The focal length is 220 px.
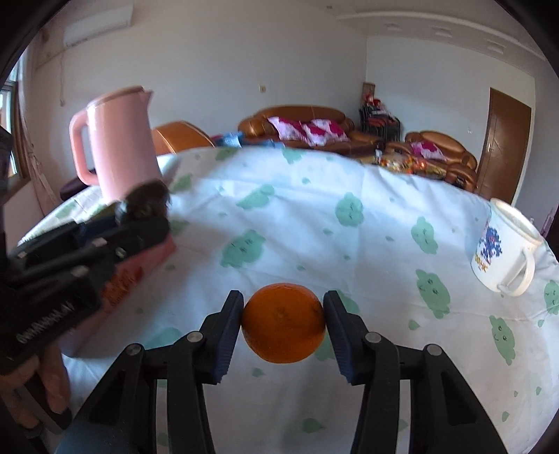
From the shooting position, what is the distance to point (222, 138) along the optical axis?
135.4cm

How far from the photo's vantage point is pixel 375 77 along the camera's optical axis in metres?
3.12

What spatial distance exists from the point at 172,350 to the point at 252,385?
0.09 meters

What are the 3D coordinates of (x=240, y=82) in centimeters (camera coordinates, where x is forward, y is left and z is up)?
(213.5, 52.7, 199.7)

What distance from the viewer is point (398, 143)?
2808 mm

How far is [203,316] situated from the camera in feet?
0.55

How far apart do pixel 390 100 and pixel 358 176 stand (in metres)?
4.35

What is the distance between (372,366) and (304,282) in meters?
0.14

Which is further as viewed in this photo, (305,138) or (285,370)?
(305,138)

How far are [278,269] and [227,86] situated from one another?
9.030 feet

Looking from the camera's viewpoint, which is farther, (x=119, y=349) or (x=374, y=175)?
(x=374, y=175)

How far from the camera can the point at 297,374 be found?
0.430 feet

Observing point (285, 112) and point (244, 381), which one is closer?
point (244, 381)

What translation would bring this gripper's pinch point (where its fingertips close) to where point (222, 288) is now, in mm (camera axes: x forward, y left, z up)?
(65, 58, -9)

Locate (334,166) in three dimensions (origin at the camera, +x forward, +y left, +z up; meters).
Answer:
(0.331, -0.085, 0.122)

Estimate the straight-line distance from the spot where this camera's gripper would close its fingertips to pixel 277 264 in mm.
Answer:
95

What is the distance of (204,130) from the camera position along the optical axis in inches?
87.54

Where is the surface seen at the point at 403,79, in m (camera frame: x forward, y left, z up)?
(2.703, -2.288, 3.062)

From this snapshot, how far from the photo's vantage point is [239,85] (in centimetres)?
214.7

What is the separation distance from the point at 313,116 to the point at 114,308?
3.22 metres

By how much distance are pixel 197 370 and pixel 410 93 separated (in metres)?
4.57

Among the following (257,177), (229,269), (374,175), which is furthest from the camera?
(257,177)

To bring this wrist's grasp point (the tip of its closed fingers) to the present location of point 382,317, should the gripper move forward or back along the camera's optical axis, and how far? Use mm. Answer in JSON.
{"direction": "forward", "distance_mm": 36}

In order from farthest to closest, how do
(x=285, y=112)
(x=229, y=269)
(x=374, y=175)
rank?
(x=285, y=112) → (x=374, y=175) → (x=229, y=269)

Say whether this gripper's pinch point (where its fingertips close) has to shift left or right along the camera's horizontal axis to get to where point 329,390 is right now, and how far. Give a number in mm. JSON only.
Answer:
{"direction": "right", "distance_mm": 32}

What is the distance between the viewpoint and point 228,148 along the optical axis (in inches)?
15.68

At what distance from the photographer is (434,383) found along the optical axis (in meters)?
0.04
